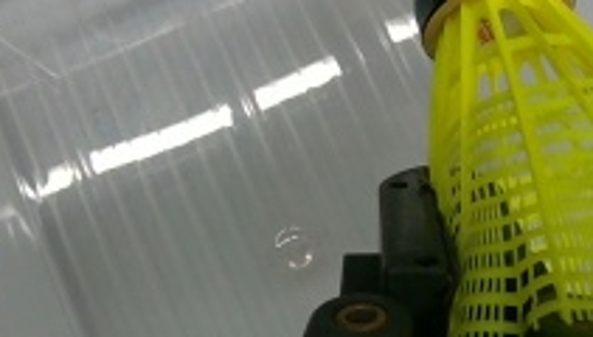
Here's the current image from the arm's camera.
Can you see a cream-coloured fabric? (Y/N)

N

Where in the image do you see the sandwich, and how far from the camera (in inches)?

No sandwich in view, so I can't say.

